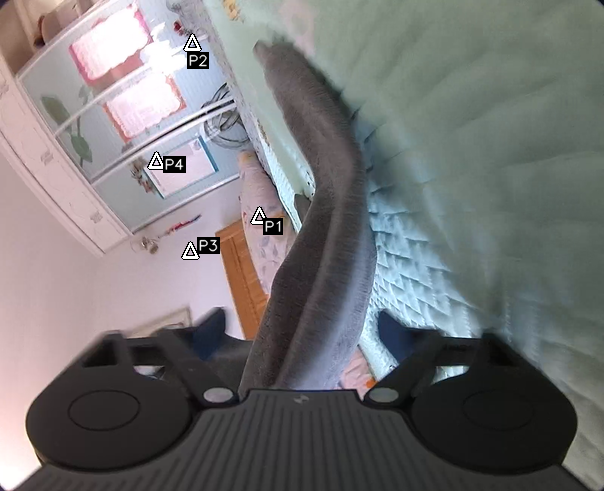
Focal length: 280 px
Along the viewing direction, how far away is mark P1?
1.31 meters
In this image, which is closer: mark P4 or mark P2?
mark P2
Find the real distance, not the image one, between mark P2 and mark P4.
1.10 meters
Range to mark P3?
2.25 meters
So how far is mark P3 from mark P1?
1.21 meters
